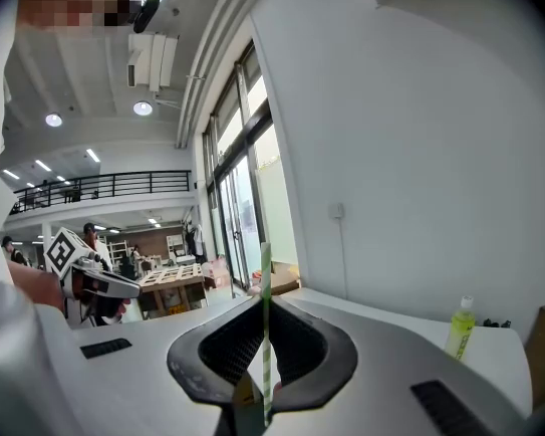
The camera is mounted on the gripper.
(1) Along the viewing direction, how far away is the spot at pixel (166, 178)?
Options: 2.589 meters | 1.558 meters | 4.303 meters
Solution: 4.303 meters
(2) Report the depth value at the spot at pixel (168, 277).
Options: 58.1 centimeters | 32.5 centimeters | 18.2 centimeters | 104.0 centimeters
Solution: 104.0 centimeters
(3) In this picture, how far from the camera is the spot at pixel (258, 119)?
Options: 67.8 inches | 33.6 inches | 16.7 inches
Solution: 67.8 inches
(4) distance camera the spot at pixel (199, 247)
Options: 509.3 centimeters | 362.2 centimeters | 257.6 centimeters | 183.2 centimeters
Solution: 362.2 centimeters
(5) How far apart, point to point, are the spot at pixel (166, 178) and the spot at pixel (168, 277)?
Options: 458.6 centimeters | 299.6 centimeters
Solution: 458.6 centimeters
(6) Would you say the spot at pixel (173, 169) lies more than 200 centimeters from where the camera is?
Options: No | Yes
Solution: Yes
